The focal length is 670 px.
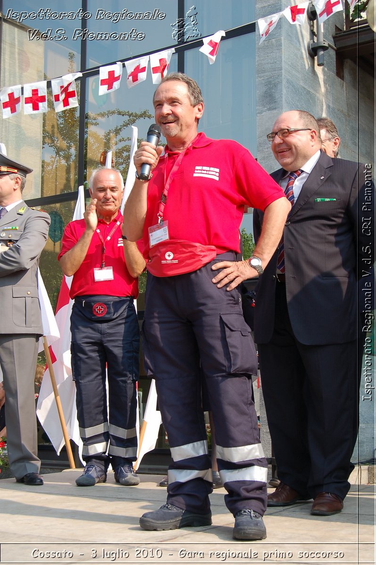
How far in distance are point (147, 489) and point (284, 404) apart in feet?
3.75

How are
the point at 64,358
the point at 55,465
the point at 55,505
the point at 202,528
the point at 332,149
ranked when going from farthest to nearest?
the point at 55,465 → the point at 64,358 → the point at 332,149 → the point at 55,505 → the point at 202,528

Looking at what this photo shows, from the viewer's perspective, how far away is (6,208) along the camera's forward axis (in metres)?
4.91

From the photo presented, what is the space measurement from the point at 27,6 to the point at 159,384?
24.8ft

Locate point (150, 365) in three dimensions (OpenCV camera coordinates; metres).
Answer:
(-0.17, 0.38, 3.04)

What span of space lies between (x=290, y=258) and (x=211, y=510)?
1363 mm

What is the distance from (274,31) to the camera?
6.27 metres

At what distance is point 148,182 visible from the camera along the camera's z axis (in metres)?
3.07

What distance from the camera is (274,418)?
375 cm

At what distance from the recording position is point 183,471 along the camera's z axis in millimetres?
2926

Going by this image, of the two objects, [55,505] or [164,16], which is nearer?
[55,505]

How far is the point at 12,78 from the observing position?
9.02 m

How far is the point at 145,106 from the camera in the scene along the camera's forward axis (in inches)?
296

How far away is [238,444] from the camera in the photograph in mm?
2789

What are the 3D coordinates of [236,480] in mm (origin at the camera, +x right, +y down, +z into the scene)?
(201, 817, 2773)

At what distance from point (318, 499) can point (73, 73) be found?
6.20 meters

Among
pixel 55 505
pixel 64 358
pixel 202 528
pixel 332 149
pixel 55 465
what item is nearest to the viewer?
pixel 202 528

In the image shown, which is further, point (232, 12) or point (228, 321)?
point (232, 12)

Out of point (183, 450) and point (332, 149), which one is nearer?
point (183, 450)

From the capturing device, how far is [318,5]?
602 cm

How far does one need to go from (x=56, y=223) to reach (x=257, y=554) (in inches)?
248

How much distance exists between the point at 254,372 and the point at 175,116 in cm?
121

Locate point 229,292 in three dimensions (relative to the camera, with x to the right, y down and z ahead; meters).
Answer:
(0.18, 0.04, 2.95)
